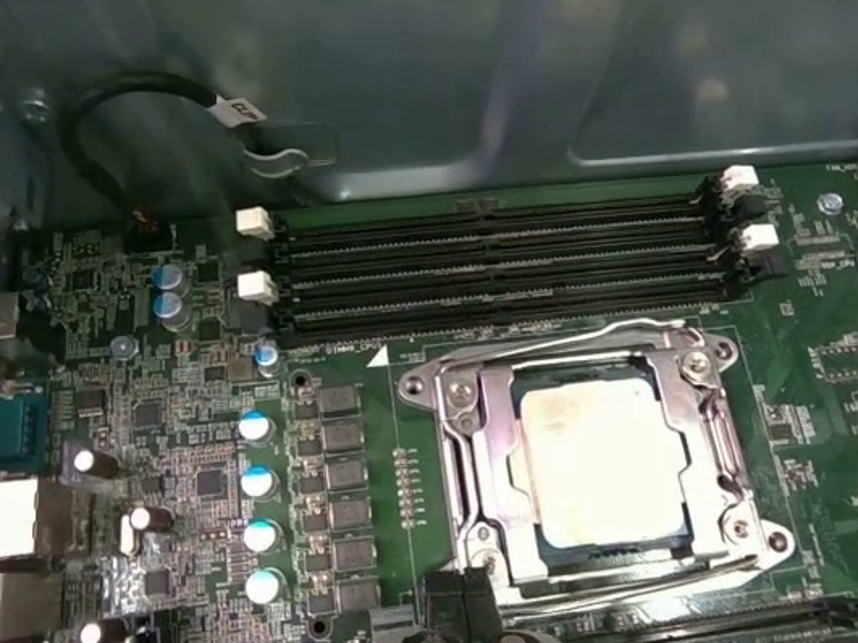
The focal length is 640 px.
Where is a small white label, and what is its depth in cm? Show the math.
Pixel: (235, 113)
Edge pixels: (207, 111), (265, 114)
Apparent size = √((265 - 207)² + (114 - 111)²) = 58 px
Actual size ≈ 1.5 cm
Depth = focal length × actual size / apparent size = 640 × 1.5 / 58 = 16.6 cm
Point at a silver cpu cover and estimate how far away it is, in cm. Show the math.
Pixel: (597, 485)
Edge pixels: (446, 493), (737, 445)
Apparent size = √((737 - 446)² + (493 - 445)²) = 295 px
Actual size ≈ 8.3 cm
Depth = focal length × actual size / apparent size = 640 × 8.3 / 295 = 18.0 cm
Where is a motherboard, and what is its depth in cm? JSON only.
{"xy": [291, 453], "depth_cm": 17.7}
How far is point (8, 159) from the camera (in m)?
0.14
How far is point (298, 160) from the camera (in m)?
0.18
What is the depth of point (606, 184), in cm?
20.8
